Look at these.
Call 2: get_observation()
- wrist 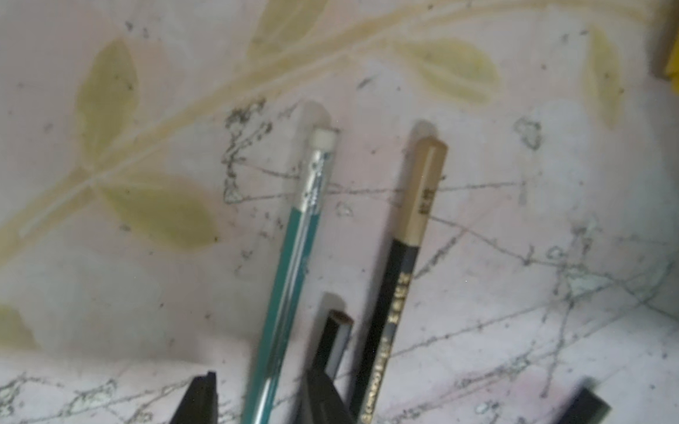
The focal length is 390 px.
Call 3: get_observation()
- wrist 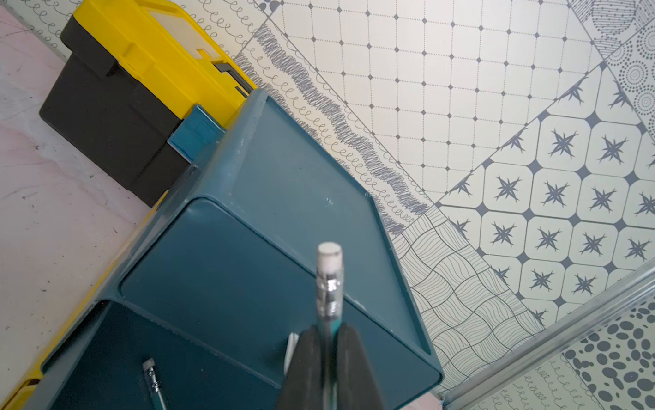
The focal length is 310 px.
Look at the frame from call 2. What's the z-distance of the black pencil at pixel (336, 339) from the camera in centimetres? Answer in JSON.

{"result_cm": 11.1}

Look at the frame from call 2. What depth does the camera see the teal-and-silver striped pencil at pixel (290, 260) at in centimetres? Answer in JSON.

{"result_cm": 10.4}

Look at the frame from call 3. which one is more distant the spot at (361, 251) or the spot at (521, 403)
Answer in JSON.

{"result": "spot at (521, 403)"}

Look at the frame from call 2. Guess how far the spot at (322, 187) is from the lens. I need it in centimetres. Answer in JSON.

{"result_cm": 10.2}

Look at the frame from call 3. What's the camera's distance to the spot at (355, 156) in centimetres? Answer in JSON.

{"result_cm": 54.6}

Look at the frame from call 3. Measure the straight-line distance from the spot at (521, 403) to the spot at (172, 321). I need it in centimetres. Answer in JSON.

{"result_cm": 77.5}

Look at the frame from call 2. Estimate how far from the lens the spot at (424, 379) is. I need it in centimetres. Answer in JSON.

{"result_cm": 13.0}

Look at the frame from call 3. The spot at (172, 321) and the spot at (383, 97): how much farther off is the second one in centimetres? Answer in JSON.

{"result_cm": 33.7}

